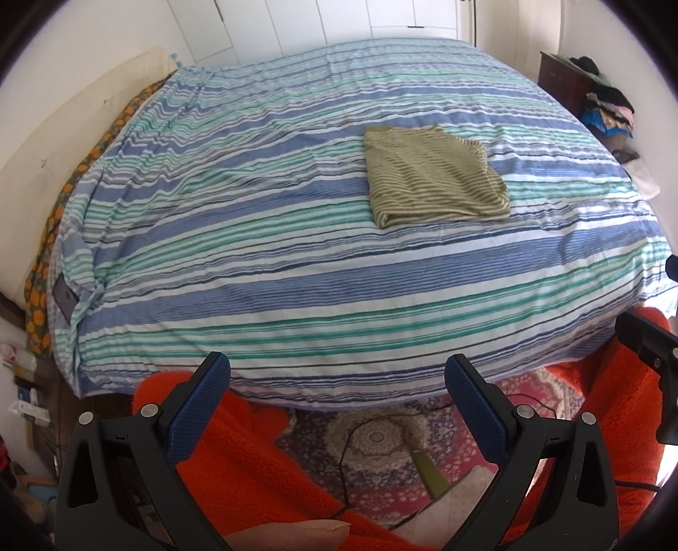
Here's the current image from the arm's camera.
Camera distance of the surface at (335, 441) (mm)? A rough figure will do.
Answer:
About 641 mm
If you measured from the camera, would the surface at (358, 424) or the surface at (295, 387) be closer?
Answer:
The surface at (295, 387)
What's farther from the viewpoint: the surface at (369, 327) or the surface at (403, 455)?
Answer:
The surface at (403, 455)
What distance separates the surface at (320, 374) from the camera (mm)? A rough figure will do.
Answer:
About 302 mm
Roughly how far is the surface at (295, 387) from the surface at (335, 441) in the actual scene (mm)? A rough figure will do.
Answer:
About 468 mm
Work out how far the surface at (358, 424) is from the surface at (369, 327). In mm, please. A rough figure will do.
Answer:
About 488 mm
Estimate depth: the surface at (346, 301). In mm, please. A rough figure will do.
Answer:
About 329 mm
